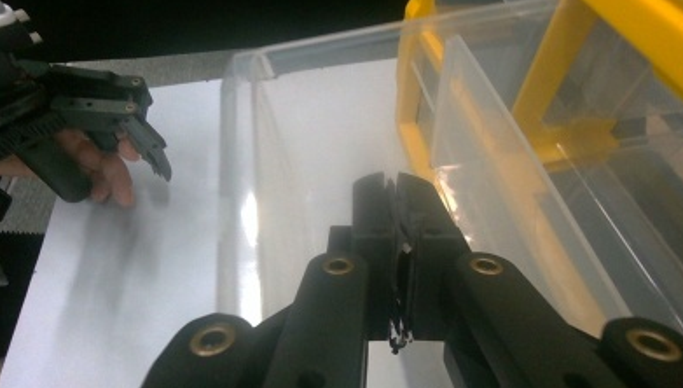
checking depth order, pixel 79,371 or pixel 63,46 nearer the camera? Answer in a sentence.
The closer one is pixel 79,371.
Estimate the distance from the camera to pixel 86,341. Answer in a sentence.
The camera is 262 mm from pixel 86,341.
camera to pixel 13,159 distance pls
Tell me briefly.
268 mm or so.
